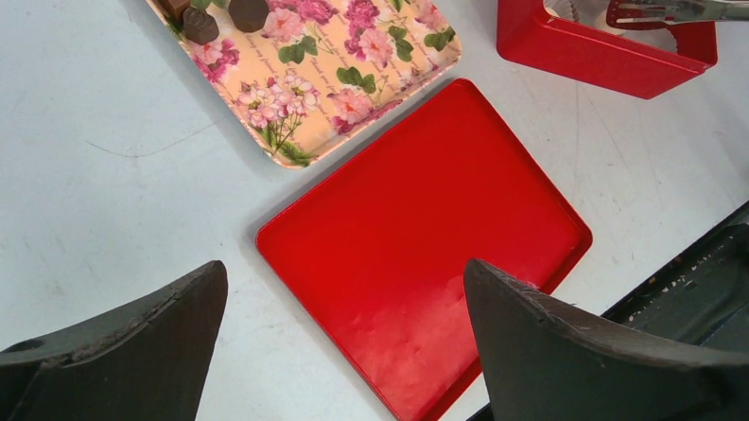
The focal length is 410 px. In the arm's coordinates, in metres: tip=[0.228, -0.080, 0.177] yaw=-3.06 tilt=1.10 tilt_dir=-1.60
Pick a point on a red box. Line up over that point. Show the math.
Red box: pixel (600, 61)
Where the gripper would land: (297, 286)
Offset right in the picture ≈ 0.284 m
Offset up in the picture ≈ 0.216 m
Picture right, in the arm's axes = (cos(yaw), sin(yaw)) = (cos(-3.06), sin(-3.06)) = (-0.997, -0.082)
Picture up, in the arm's axes = (-sin(yaw), cos(yaw)) = (0.082, -0.997)
Move = offset right · picture right + offset up · picture up = 0.284 · (-0.997, -0.082) + 0.216 · (0.082, -0.997) = (-0.265, -0.239) m
Goal = tip + move = (0.228, -0.080) + (-0.265, -0.239) = (-0.037, -0.319) m
Distance to move = √((-0.265)² + (-0.239)²) = 0.357 m
Lined up already (within 0.02 m)? 0.357 ≥ 0.02, so no
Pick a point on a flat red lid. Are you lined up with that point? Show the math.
Flat red lid: pixel (420, 255)
Where the gripper would land: (297, 286)
Offset right in the picture ≈ 0.101 m
Offset up in the picture ≈ 0.026 m
Picture right, in the arm's axes = (cos(yaw), sin(yaw)) = (cos(-3.06), sin(-3.06)) = (-0.997, -0.082)
Picture up, in the arm's axes = (-sin(yaw), cos(yaw)) = (0.082, -0.997)
Move = offset right · picture right + offset up · picture up = 0.101 · (-0.997, -0.082) + 0.026 · (0.082, -0.997) = (-0.099, -0.034) m
Goal = tip + move = (0.228, -0.080) + (-0.099, -0.034) = (0.129, -0.114) m
Distance to move = √((-0.099)² + (-0.034)²) = 0.105 m
Lined up (within 0.02 m)? 0.105 ≥ 0.02, so no
